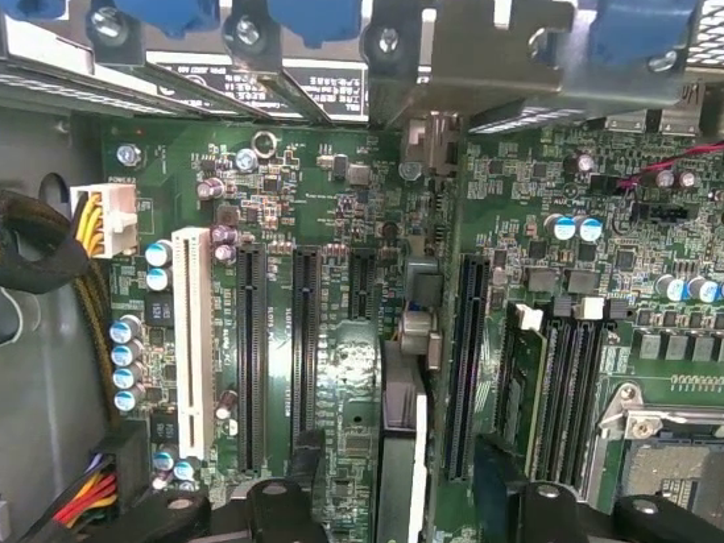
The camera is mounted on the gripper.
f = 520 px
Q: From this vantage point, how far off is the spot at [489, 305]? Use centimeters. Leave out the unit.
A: 19
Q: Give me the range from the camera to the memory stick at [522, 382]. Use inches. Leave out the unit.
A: 7
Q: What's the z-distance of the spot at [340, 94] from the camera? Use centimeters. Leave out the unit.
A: 18
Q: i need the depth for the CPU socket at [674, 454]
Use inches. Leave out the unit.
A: 8
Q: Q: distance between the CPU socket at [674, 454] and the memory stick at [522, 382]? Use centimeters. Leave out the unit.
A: 8
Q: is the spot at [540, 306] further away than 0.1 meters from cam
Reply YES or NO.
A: YES
